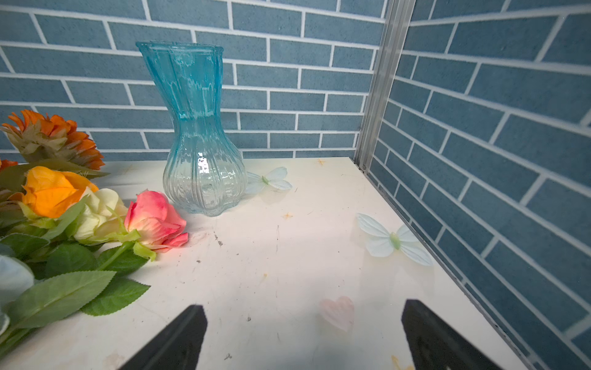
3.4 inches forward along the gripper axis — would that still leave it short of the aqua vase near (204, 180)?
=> yes
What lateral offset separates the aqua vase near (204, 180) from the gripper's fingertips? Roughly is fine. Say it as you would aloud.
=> left: five inches
